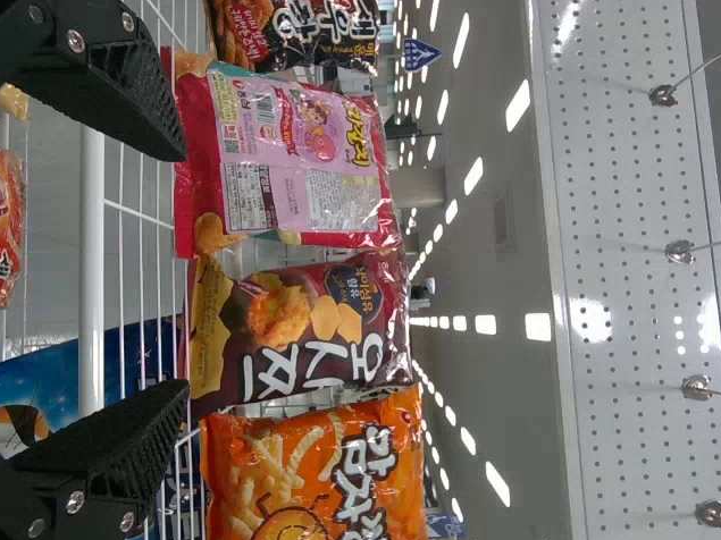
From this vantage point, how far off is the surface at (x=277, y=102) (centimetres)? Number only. 40
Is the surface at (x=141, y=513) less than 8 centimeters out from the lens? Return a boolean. False
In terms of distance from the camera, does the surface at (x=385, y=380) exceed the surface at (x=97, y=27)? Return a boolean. True
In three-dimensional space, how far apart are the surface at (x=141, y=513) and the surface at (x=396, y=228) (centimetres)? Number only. 40
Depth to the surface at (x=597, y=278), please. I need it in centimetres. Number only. 48
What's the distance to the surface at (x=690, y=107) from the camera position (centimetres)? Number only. 49
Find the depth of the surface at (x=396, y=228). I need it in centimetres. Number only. 50
